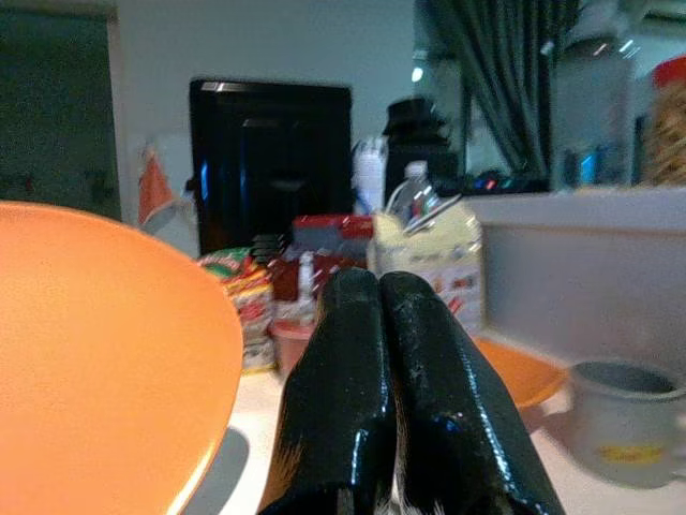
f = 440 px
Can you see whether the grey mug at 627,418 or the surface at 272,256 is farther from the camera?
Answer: the surface at 272,256
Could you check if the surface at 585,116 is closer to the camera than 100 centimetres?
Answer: yep
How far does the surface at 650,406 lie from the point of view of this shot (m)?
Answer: 0.338 metres
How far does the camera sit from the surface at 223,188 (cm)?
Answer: 74.2 centimetres
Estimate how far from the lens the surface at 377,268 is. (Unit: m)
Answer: 0.606 metres
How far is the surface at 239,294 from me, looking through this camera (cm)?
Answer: 60.2 centimetres
